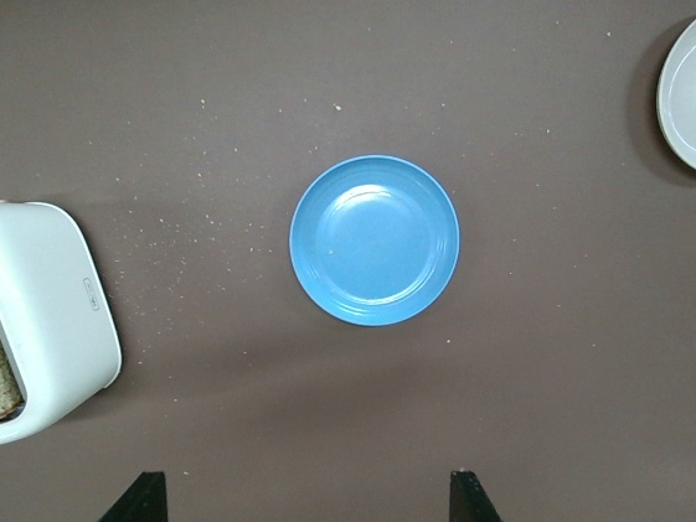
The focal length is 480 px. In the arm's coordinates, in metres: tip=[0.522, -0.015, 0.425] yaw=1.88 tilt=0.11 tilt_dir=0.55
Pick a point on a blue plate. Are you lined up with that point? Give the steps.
Blue plate: pixel (374, 239)
Going straight down, the gripper lands at: (322, 283)
Error right in the image ~ 0.063 m
Error up in the image ~ 0.050 m
Image right, in the arm's axes = (cos(yaw), sin(yaw)) = (cos(1.88), sin(1.88)) = (-0.304, 0.953)
Image up, in the arm's axes = (-sin(yaw), cos(yaw)) = (-0.953, -0.304)
Move = error right * image right + error up * image up = 0.063 * (-0.304, 0.953) + 0.050 * (-0.953, -0.304) = (-0.067, 0.045) m
Target = tip + move = (0.522, -0.015) + (-0.067, 0.045) = (0.455, 0.030) m
Length of the move = sqrt((-0.067)**2 + 0.045**2) = 0.081 m
Lined up (within 0.02 m)? 0.081 >= 0.02, so no
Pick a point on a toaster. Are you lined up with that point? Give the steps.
Toaster: pixel (51, 296)
Going straight down, the gripper lands at: (322, 283)
Error right in the image ~ -0.262 m
Error up in the image ~ 0.012 m, after correcting for the viewing angle (in raw pixels, the point is below the landing spot)
Image right, in the arm's axes = (cos(yaw), sin(yaw)) = (cos(1.88), sin(1.88)) = (-0.304, 0.953)
Image up, in the arm's axes = (-sin(yaw), cos(yaw)) = (-0.953, -0.304)
Move = error right * image right + error up * image up = -0.262 * (-0.304, 0.953) + 0.012 * (-0.953, -0.304) = (0.068, -0.253) m
Target = tip + move = (0.522, -0.015) + (0.068, -0.253) = (0.590, -0.268) m
Length of the move = sqrt(0.068**2 + (-0.253)**2) = 0.262 m
Lined up (within 0.02 m)? 0.262 >= 0.02, so no
